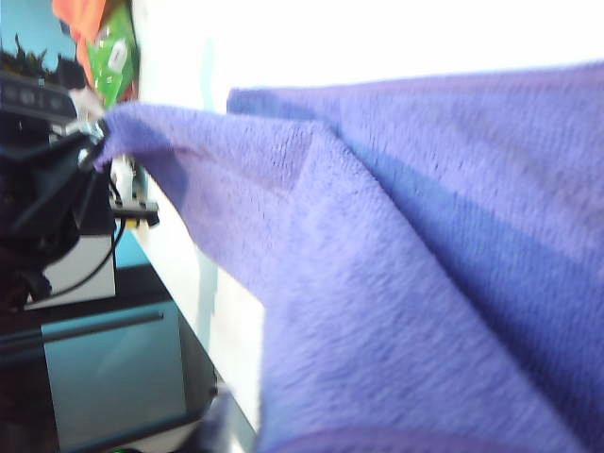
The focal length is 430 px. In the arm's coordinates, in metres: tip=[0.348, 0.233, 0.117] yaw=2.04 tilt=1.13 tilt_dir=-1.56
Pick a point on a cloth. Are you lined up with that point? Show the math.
Cloth: pixel (425, 282)
Going straight down, the gripper lands at: (393, 362)
Offset right in the picture: about -0.013 m, after correcting for the viewing angle (in raw pixels, the point is right of the landing spot)
Offset up in the picture: about 0.016 m
Picture right, in the arm's axes = (cos(yaw), sin(yaw)) = (cos(2.04), sin(2.04)) = (-0.452, 0.892)
Picture up, in the arm's axes = (-sin(yaw), cos(yaw)) = (-0.892, -0.452)
Move = offset right * picture right + offset up * picture up = -0.013 * (-0.452, 0.892) + 0.016 * (-0.892, -0.452) = (-0.008, -0.019) m
New position = tip + move = (0.348, 0.233) + (-0.008, -0.019) = (0.340, 0.214) m
Length of the move = sqrt((-0.008)^2 + (-0.019)^2) = 0.021 m
Lined up (within 0.02 m)? 0.021 >= 0.02, so no
